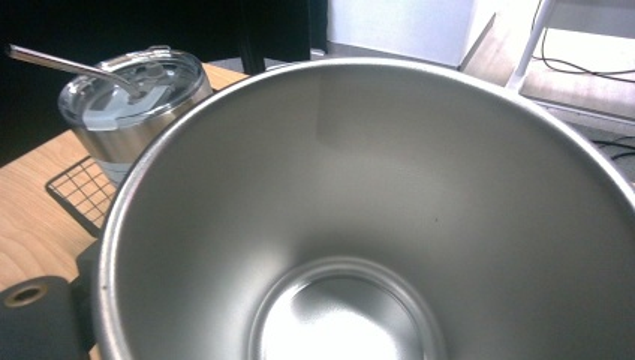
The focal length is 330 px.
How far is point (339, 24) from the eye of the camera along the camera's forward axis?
178.2cm

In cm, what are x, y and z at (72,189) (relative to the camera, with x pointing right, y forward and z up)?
(-28.9, 38.2, -1.2)

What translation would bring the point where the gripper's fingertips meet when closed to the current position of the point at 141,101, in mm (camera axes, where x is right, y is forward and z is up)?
(-112, 78, 53)

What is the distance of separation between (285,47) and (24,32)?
2.930ft

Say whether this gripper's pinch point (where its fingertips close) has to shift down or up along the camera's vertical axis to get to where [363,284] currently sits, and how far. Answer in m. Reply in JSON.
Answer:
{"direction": "down", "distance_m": 0.038}

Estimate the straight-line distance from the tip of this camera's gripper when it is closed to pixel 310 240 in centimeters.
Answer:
3.2

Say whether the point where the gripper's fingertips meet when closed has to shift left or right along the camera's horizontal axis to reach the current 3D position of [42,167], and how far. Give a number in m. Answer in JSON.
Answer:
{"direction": "left", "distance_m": 0.362}

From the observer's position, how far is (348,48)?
1828 mm

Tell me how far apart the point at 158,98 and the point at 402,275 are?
0.548ft

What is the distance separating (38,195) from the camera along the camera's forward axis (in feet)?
1.24

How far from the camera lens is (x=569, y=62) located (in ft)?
5.77

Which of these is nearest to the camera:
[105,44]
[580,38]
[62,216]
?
[62,216]

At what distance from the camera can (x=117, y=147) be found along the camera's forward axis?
18.5cm

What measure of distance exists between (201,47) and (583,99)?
1.76m

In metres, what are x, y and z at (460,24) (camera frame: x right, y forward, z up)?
(0.693, 1.563, 0.747)

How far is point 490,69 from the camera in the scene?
67.48 inches

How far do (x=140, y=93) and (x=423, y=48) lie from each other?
1756mm

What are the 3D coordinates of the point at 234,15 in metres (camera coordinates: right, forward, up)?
(-0.360, 1.414, 0.714)

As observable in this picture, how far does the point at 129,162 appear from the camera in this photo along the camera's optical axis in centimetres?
19.3

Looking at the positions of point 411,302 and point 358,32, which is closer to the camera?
point 411,302

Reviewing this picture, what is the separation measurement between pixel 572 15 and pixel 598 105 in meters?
0.43

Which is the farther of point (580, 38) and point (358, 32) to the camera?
point (580, 38)

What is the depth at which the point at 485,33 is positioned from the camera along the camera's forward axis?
200.0 centimetres

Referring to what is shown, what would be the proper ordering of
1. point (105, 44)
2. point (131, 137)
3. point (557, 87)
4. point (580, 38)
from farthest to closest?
point (580, 38) → point (557, 87) → point (105, 44) → point (131, 137)

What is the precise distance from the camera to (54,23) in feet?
3.06

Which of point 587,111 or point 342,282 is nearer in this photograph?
point 342,282

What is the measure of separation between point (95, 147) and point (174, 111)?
0.162ft
